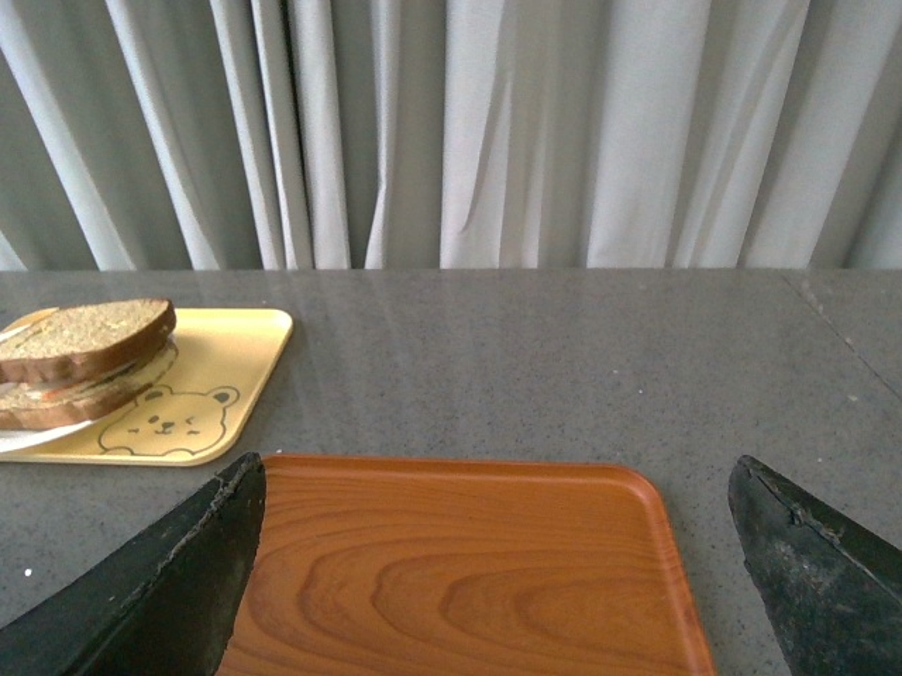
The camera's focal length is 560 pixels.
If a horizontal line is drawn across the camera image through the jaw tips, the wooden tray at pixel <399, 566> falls below it.
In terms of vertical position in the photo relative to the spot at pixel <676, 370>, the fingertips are further down.
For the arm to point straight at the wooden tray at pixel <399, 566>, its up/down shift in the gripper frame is 0.226 m down.
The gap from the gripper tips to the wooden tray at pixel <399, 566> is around 0.278 m.
